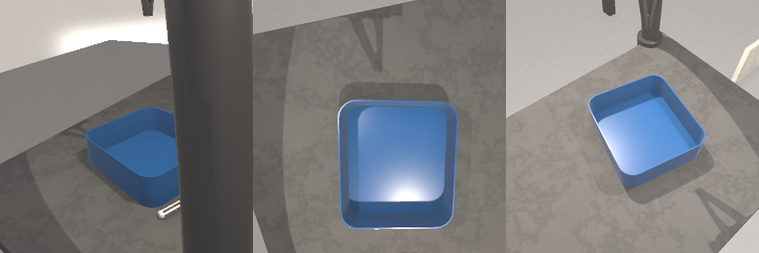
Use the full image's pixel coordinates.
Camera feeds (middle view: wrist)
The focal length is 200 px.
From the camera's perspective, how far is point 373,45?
0.453m

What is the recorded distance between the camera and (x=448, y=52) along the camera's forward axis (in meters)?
0.441

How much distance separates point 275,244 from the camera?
1.525 ft

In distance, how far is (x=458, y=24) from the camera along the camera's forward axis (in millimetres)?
440

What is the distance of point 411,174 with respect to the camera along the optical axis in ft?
1.443

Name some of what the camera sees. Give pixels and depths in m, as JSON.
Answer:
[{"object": "bin", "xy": [397, 164], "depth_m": 0.443}]

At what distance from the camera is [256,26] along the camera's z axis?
53.50 inches

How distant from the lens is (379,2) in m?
1.307

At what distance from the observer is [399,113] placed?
0.444m
